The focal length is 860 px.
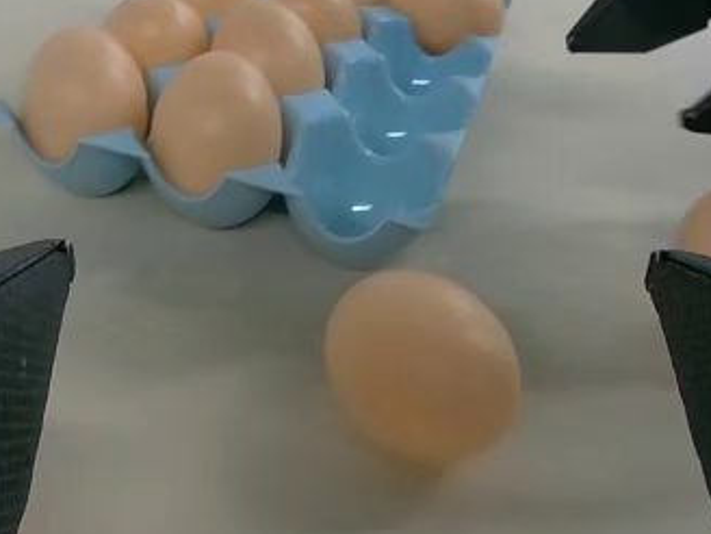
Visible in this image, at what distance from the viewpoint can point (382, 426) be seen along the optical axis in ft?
0.638

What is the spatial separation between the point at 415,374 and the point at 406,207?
0.089 metres

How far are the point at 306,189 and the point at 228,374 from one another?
0.067 meters

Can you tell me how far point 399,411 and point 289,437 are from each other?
28 mm

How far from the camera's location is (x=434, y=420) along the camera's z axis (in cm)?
18.8

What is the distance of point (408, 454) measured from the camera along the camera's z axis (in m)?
0.195

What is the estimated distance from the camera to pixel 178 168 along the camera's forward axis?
0.256 metres

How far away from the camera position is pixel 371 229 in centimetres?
25.4

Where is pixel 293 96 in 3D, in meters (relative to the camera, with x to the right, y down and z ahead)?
(-0.020, -0.055, 0.273)

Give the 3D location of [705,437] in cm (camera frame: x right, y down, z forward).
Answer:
(3.7, 1.8, 9.3)

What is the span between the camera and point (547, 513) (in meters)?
0.191

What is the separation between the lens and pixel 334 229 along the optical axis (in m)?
0.255

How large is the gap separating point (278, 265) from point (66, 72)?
0.298 feet

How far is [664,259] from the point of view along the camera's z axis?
0.346 feet

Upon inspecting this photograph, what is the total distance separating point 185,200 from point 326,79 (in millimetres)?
78

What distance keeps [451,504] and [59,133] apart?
0.538ft

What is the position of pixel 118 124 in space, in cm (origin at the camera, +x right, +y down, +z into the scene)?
(-7.5, -4.5, 26.2)

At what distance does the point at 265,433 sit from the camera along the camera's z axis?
20.0 centimetres
